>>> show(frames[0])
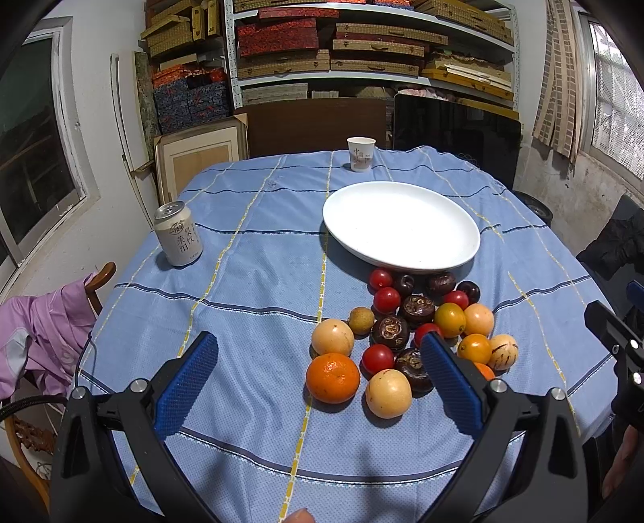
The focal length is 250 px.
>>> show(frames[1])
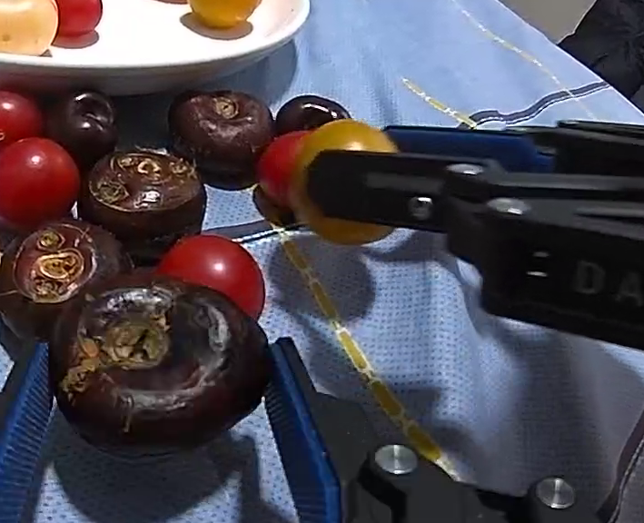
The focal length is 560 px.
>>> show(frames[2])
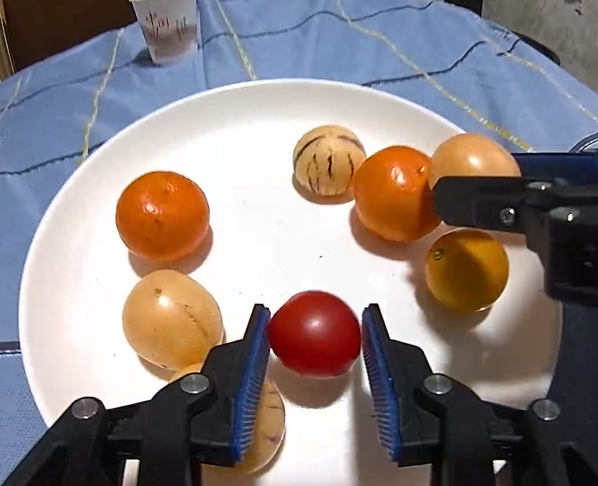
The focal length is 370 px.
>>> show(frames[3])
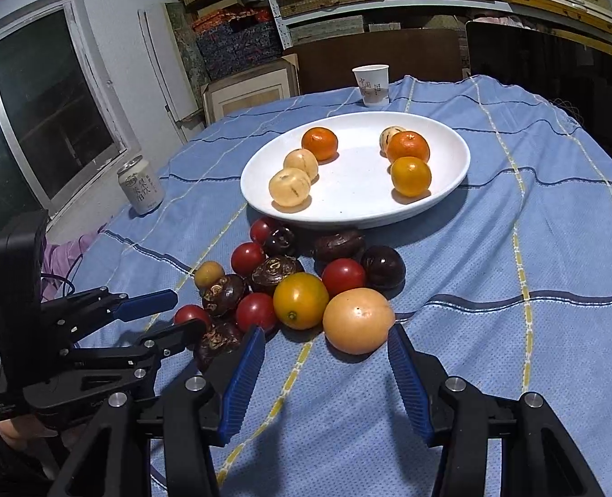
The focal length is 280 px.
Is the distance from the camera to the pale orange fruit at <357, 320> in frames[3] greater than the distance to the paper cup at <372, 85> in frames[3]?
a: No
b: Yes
a
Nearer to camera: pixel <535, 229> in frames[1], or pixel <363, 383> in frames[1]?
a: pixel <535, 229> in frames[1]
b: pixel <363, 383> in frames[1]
a
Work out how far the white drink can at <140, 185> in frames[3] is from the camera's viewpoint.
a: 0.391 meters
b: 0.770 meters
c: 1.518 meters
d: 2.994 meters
a
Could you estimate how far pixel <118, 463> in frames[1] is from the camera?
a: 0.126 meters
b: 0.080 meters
a
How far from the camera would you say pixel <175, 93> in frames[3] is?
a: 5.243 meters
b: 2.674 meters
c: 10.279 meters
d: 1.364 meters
d
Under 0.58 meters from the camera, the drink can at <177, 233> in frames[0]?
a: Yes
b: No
a
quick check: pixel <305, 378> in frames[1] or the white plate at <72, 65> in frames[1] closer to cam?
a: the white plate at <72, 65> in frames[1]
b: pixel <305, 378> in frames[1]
b
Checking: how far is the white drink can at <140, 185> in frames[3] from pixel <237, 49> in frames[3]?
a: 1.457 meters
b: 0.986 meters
a
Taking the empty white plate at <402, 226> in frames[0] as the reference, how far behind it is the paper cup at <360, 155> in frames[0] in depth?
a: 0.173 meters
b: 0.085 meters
a
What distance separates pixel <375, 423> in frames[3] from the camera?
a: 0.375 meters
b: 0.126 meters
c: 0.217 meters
b
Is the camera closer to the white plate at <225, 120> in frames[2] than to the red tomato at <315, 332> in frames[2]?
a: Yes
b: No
b
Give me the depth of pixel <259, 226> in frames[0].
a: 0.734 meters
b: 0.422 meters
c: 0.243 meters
b
